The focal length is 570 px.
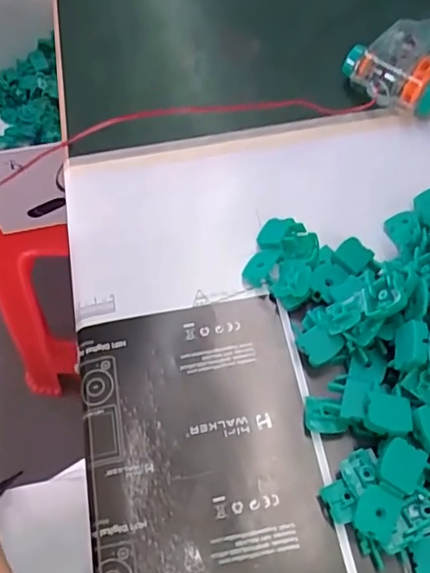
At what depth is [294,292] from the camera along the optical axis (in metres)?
0.302

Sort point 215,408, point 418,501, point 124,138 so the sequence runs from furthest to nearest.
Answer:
1. point 124,138
2. point 215,408
3. point 418,501

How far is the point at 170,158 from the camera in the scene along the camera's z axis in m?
0.370

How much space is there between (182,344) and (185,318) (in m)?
0.015

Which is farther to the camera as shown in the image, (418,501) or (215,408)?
(215,408)

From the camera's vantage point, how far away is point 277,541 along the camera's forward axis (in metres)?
0.256

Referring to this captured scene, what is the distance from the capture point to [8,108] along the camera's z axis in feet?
2.318

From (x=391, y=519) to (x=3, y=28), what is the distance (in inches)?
27.09

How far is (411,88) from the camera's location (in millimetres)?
358

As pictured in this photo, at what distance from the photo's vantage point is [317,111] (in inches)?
14.57

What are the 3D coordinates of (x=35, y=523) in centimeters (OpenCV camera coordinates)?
(-13.8, 18.2, 43.8)

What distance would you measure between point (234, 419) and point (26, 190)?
1.277 feet

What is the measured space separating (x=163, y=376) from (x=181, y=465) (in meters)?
0.047

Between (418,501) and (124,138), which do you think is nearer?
(418,501)

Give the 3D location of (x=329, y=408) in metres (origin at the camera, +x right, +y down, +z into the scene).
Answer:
(0.055, 0.059, 0.274)

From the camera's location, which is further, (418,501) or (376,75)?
(376,75)

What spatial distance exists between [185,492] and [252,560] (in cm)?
4.3

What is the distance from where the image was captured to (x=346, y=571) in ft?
0.813

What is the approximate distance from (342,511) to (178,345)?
4.54 inches

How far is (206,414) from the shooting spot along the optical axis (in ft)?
0.935

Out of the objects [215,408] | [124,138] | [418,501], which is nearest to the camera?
[418,501]

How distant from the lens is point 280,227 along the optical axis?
0.322 meters

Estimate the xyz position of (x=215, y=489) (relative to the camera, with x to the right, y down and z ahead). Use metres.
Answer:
(0.000, 0.096, 0.268)
